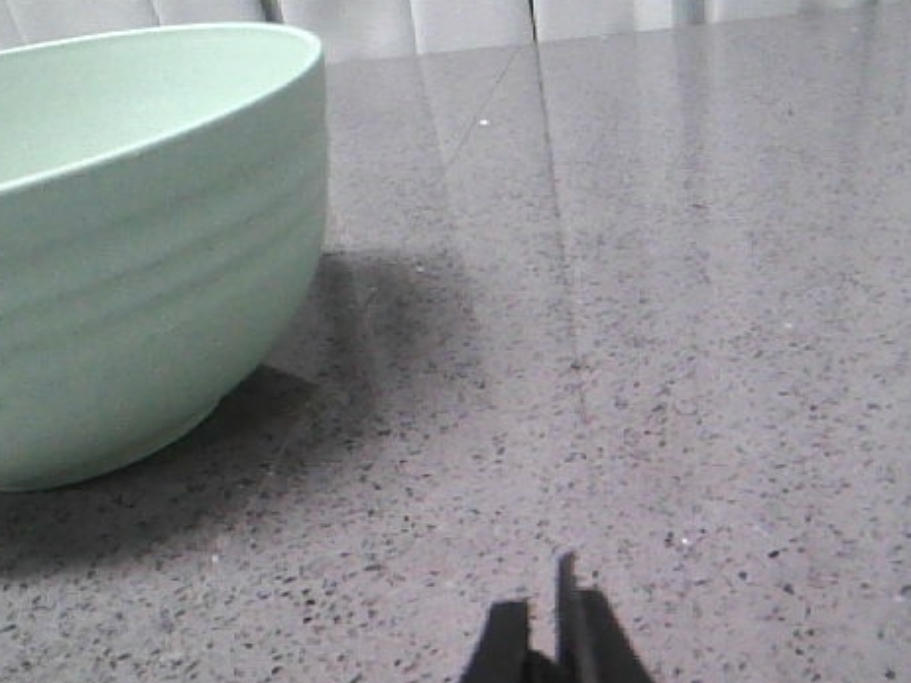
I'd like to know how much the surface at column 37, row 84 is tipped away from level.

75°

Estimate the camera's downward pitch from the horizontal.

27°

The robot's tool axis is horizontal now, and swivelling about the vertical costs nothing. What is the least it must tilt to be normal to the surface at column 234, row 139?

10°

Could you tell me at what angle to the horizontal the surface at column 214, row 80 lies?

76°

